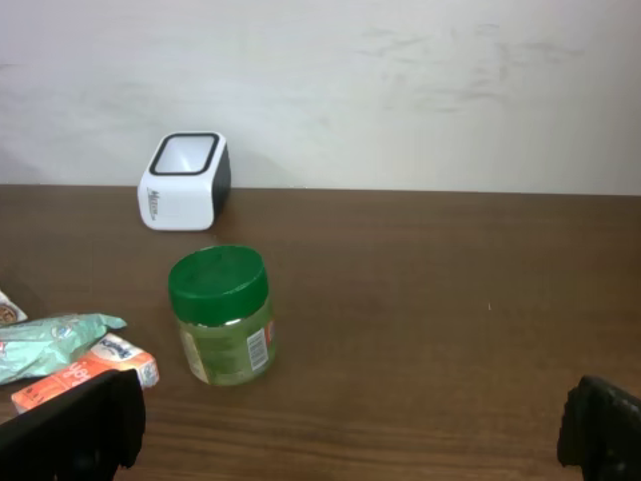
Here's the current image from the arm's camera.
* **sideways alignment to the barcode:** Left: 6 centimetres.
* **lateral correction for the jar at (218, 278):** Left.
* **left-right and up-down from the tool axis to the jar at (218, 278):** Left: 9 centimetres and down: 7 centimetres.
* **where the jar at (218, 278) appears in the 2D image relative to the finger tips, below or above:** Above.
